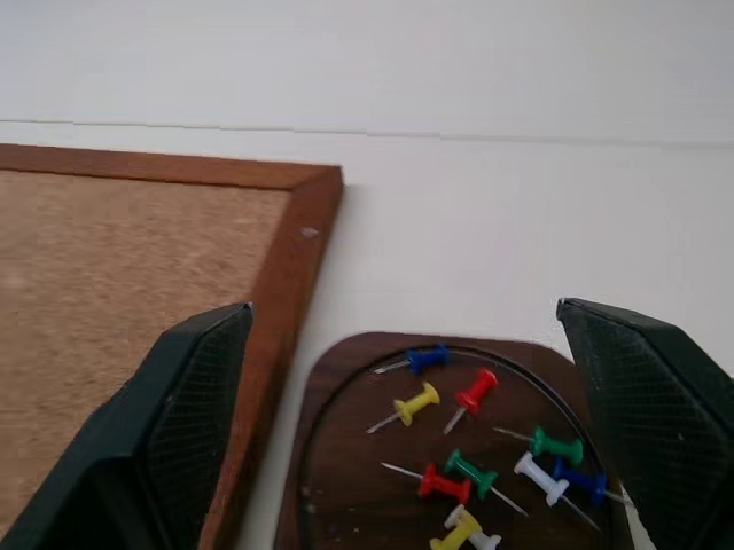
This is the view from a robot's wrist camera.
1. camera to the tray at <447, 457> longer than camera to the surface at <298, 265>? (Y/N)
N
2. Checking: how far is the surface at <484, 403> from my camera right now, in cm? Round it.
15 cm
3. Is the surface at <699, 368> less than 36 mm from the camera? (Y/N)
N
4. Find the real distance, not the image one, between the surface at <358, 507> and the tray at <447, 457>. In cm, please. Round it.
3 cm
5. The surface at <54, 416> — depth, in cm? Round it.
14 cm
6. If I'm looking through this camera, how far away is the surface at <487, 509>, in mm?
129 mm
